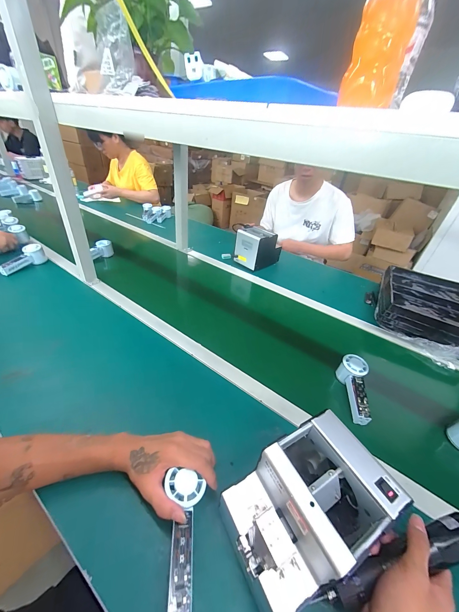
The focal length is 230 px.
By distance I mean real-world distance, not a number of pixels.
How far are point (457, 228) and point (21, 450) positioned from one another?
2.636 meters

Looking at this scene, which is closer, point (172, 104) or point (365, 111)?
point (365, 111)

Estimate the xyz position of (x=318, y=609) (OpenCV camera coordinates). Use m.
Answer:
(0.107, 0.367, 0.283)

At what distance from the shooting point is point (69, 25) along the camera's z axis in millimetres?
609

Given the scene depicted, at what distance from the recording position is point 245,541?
274 mm

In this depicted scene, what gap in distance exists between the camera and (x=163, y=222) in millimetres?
1437

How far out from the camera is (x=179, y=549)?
28.7 cm

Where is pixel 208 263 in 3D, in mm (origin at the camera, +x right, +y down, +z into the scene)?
(-96, -195, 1062)

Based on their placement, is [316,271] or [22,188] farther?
[22,188]

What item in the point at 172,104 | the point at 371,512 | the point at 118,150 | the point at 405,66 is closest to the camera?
the point at 371,512

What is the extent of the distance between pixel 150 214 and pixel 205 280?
572 millimetres

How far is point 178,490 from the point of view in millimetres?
319

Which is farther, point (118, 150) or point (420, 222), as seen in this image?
point (420, 222)

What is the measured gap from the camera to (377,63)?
261mm

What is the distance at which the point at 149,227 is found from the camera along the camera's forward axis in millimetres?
1404

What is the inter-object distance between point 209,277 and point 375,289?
0.720 m

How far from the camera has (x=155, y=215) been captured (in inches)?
54.28

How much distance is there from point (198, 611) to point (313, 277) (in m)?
1.049

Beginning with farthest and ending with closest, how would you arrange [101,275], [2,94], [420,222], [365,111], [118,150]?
[420,222] → [118,150] → [101,275] → [2,94] → [365,111]

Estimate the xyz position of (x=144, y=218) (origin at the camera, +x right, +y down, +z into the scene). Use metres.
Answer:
(-0.501, -0.515, 1.374)

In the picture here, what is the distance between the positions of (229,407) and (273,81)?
57.0cm

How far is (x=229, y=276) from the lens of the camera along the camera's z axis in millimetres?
1063

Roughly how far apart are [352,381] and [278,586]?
0.387 m
